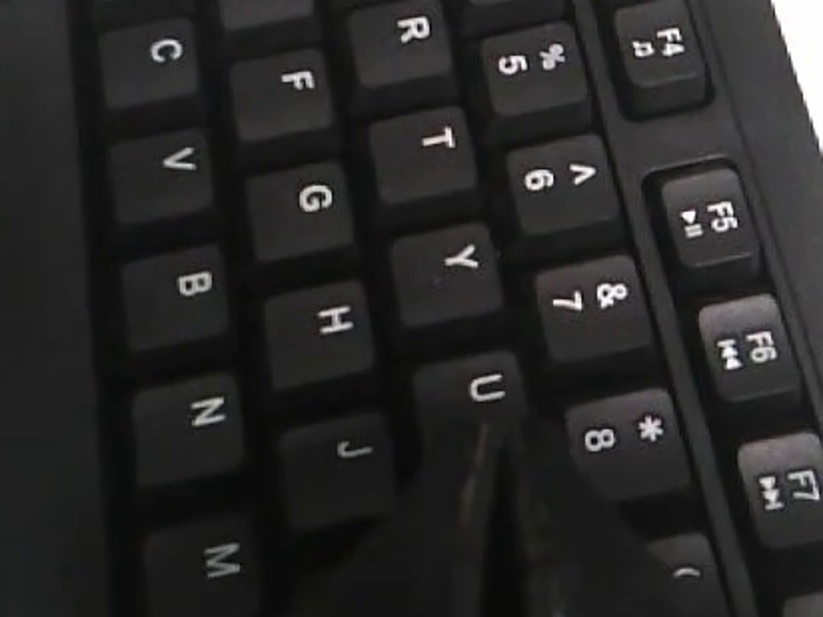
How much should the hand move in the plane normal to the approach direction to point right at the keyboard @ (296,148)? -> 29 mm left; 39 mm up
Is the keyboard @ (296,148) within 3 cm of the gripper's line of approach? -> No
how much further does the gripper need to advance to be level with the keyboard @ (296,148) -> 42 mm
